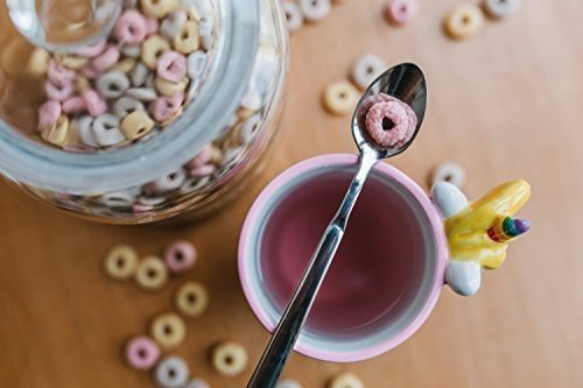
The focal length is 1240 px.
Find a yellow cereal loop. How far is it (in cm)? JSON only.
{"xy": [464, 21], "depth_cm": 51.0}
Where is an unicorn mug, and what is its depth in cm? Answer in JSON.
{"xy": [371, 253], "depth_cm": 49.0}
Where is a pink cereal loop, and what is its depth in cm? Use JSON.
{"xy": [379, 121], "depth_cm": 46.2}
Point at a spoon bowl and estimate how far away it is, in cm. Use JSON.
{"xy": [400, 90], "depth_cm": 47.6}
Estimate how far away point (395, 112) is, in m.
0.461
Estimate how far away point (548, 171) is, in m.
0.507
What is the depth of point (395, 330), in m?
0.463
